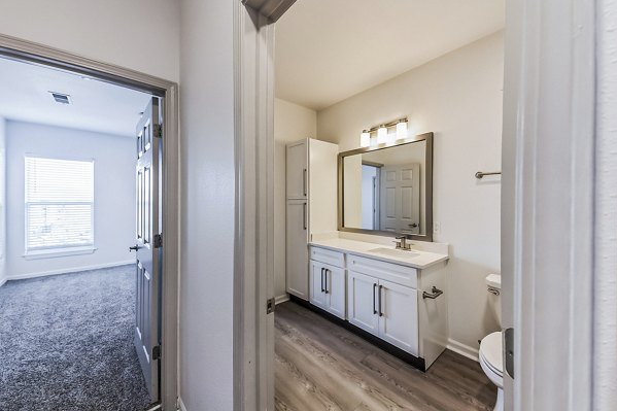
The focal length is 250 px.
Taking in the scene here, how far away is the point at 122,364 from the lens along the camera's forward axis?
205cm

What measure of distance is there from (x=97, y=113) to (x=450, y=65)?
4520 millimetres

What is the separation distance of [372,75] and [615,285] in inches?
108

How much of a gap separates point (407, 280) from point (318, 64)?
6.88 feet

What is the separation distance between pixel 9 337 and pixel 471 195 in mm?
4444

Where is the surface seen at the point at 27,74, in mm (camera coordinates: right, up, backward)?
(-2778, 1292, -2513)

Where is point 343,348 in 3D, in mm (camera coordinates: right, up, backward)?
(308, -1262, -2240)

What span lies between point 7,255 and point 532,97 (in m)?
6.29

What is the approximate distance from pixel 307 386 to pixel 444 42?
286 cm

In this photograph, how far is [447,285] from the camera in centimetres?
227

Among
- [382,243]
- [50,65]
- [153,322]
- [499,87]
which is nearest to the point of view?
[50,65]

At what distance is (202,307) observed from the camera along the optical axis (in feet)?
4.24

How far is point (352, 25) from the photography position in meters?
1.89

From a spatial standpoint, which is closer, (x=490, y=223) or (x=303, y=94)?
(x=490, y=223)

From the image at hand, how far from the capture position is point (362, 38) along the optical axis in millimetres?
2030

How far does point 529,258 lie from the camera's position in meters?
0.33

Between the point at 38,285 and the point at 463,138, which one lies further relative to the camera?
the point at 38,285

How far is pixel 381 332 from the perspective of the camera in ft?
7.24

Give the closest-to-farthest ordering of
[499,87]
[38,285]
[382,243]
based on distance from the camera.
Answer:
[499,87] < [382,243] < [38,285]

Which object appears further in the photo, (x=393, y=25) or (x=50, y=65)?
(x=393, y=25)

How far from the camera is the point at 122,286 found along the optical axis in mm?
3858

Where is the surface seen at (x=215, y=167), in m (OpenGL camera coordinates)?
(-0.42, 0.17, -1.15)

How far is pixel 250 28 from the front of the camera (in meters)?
0.95
